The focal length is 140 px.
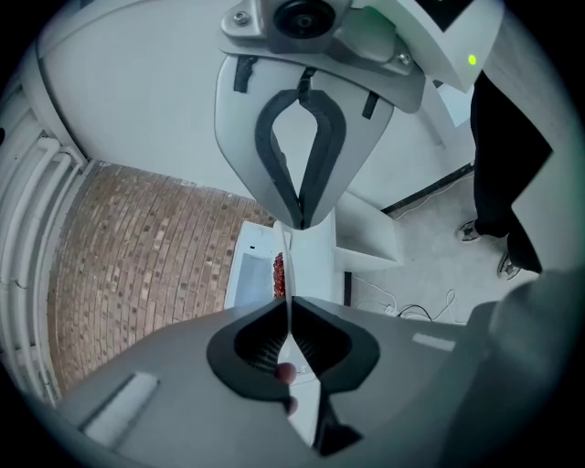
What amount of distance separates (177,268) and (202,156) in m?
0.669

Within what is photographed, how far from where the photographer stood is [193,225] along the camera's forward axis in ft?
2.546

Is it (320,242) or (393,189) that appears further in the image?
(393,189)

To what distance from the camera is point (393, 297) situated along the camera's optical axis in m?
0.752

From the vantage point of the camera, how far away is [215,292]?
0.720 m

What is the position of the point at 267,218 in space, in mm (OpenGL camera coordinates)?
(-189, 113, -1026)

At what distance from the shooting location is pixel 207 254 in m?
0.767

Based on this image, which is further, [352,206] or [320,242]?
[352,206]

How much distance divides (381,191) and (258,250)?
802 mm

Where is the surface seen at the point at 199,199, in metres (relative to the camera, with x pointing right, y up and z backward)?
(-0.642, 0.237, -0.838)

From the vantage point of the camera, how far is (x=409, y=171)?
0.577 m

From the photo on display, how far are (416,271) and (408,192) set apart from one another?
1.663 feet

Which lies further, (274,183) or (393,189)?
(393,189)

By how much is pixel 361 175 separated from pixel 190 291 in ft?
3.805

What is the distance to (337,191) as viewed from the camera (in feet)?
0.224

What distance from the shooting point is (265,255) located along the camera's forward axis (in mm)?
639

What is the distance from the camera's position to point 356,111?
4.2cm
